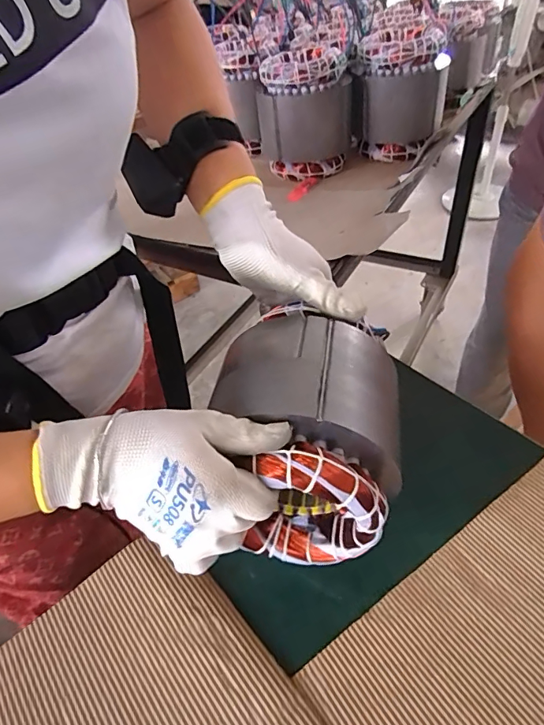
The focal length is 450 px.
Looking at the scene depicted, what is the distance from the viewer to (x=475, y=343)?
3.434 feet

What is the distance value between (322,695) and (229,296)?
1.716 metres

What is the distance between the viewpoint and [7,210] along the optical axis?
0.221 meters

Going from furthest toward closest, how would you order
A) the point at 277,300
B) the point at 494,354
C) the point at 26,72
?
the point at 494,354
the point at 277,300
the point at 26,72

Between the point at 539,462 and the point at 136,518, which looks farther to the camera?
the point at 539,462

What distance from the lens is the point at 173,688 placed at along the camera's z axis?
0.324 meters

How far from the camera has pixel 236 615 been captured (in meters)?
0.352

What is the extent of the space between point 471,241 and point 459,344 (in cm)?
43.6

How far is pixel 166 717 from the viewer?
31.4 centimetres

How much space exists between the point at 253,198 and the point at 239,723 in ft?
1.243

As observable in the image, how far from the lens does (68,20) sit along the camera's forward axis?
0.204 metres

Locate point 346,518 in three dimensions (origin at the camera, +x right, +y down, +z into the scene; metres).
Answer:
(0.057, 0.118, 0.342)

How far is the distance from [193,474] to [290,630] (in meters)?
0.176

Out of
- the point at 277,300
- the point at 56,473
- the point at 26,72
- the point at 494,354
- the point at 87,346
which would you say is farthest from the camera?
the point at 494,354

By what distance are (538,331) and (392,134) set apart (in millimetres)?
436

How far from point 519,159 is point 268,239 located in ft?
2.437

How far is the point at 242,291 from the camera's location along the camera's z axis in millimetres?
1911

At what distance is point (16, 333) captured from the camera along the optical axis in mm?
306

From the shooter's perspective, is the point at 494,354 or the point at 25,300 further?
the point at 494,354

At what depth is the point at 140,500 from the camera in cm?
26.7

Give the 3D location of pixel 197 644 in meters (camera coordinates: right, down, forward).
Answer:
(-0.056, 0.211, 0.338)

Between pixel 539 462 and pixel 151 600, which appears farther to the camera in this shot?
pixel 539 462

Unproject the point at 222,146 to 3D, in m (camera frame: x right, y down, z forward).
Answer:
(-0.040, -0.174, 0.364)
